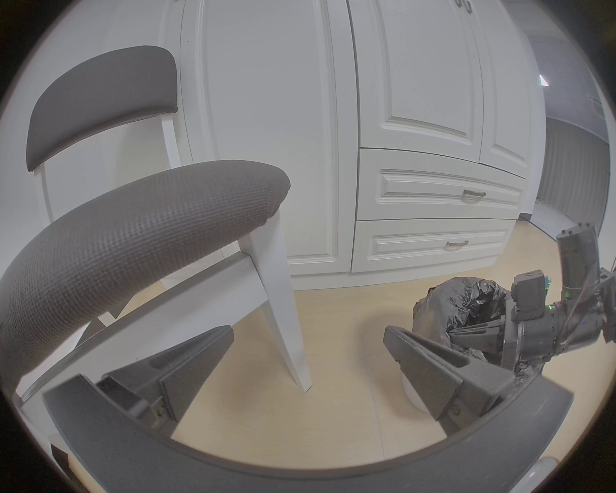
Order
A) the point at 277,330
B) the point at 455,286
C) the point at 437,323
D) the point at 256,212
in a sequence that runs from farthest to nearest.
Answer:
the point at 455,286 → the point at 437,323 → the point at 277,330 → the point at 256,212

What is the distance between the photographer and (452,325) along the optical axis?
17.7 cm

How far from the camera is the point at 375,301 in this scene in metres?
0.518

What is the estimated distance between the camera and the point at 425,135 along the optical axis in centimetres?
30.4

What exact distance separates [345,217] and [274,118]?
0.291 metres

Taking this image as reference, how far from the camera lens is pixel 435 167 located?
0.343 meters

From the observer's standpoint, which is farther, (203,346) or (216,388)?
(216,388)

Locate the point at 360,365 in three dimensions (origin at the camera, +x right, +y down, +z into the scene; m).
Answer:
(0.133, 0.298, 0.355)

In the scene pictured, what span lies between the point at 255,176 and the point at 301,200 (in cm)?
34.4

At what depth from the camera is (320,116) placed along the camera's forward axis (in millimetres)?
298

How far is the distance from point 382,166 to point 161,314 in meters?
0.446

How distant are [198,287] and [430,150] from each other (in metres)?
0.516

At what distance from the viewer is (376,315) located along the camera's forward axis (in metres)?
0.470

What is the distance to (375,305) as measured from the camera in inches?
19.92

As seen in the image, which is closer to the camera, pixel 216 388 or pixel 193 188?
pixel 193 188

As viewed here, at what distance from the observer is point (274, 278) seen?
0.120m

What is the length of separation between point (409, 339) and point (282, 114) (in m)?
0.412

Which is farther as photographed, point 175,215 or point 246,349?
point 246,349

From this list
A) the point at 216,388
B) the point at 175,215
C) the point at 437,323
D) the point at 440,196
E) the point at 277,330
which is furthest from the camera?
the point at 440,196

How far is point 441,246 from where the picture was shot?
0.482 m

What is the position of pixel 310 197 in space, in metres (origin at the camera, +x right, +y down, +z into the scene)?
(0.007, -0.121, 0.399)

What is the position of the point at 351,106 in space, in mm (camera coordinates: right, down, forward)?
(94, -300, 284)

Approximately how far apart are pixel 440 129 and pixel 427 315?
17.12 inches
